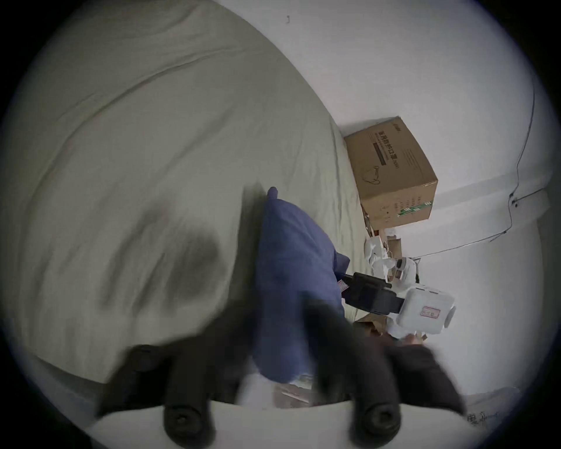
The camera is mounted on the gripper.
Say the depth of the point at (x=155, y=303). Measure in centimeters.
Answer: 8.6
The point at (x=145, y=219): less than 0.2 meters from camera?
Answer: yes
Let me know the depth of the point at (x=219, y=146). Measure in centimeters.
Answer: 16.2
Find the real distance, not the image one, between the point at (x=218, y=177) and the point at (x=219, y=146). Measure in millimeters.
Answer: 39
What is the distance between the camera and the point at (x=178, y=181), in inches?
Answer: 4.7
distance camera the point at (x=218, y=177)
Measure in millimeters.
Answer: 155
